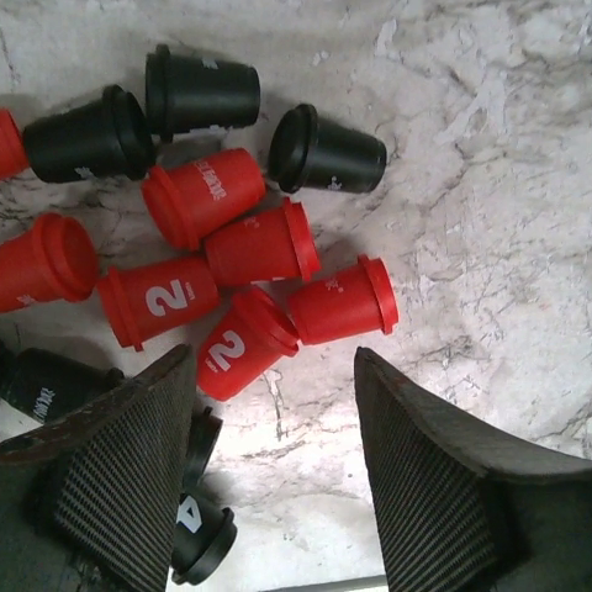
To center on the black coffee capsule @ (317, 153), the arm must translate right.
